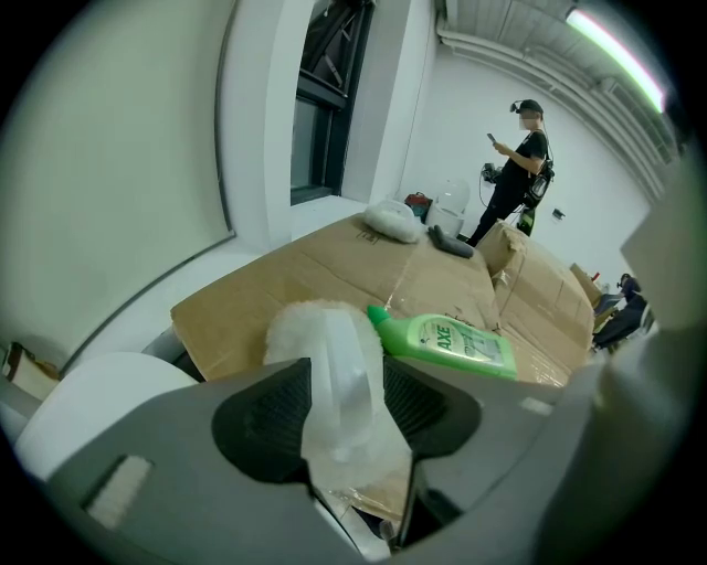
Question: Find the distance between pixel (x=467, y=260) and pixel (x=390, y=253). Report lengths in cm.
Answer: 27.8 cm

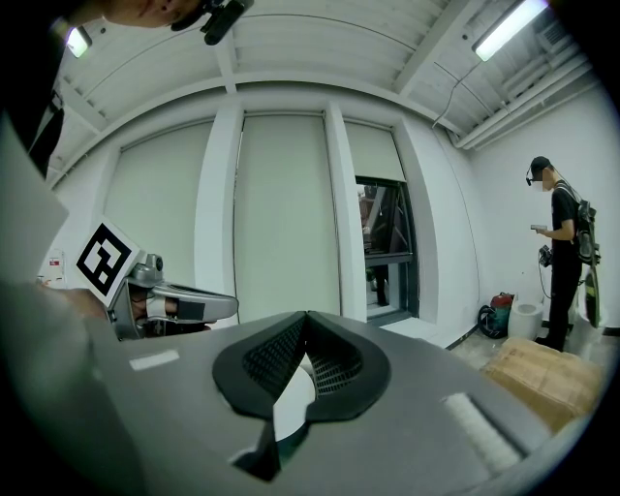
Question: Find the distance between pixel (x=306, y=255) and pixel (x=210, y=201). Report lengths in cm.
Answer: 77.3 cm

